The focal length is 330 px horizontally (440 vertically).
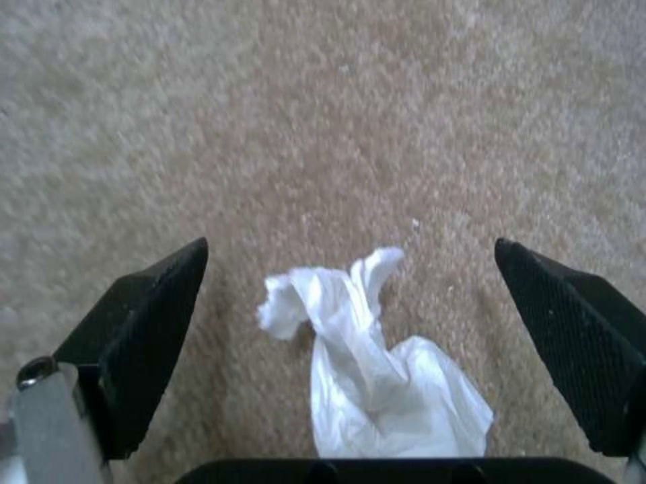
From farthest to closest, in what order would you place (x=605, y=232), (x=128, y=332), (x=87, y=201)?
(x=605, y=232)
(x=87, y=201)
(x=128, y=332)

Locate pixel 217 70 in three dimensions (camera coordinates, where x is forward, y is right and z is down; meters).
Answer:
(0.175, -0.057, -0.069)

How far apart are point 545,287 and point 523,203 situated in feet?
0.329

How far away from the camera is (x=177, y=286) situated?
0.099 metres

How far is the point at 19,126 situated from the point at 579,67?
0.338m

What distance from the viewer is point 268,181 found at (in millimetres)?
159

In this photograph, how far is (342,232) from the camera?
155 mm

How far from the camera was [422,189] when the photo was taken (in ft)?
0.565

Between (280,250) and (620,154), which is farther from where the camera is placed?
(620,154)

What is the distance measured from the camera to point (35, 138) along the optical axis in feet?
0.476

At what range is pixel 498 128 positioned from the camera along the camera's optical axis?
0.197 metres

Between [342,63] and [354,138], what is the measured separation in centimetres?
4.1

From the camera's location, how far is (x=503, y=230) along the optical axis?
6.76 inches

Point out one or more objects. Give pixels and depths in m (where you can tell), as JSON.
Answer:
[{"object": "crumpled white scrap", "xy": [377, 376]}, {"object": "carpet", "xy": [323, 120], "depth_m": 0.176}]

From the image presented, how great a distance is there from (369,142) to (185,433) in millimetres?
133

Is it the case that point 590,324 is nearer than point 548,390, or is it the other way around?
point 590,324

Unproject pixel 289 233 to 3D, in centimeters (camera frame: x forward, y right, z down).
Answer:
(15.1, -1.6, -0.3)

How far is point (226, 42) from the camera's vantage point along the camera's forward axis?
0.182 m
